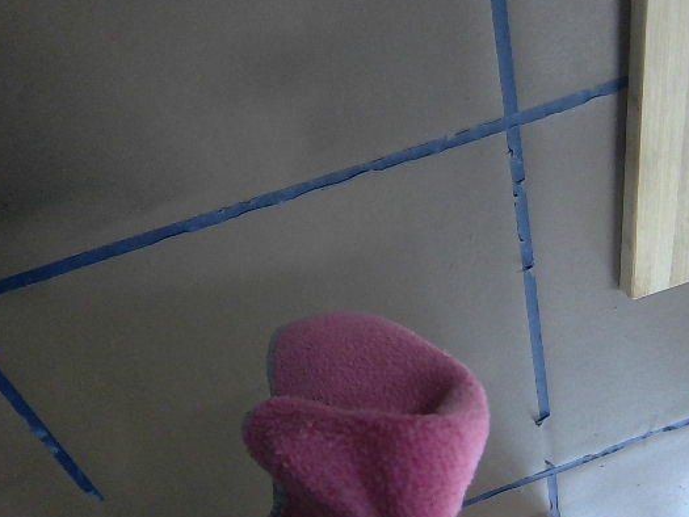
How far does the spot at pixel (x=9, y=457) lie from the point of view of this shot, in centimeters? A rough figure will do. 47 centimeters.
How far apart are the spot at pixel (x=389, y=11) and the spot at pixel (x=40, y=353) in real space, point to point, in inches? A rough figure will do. 13 inches.
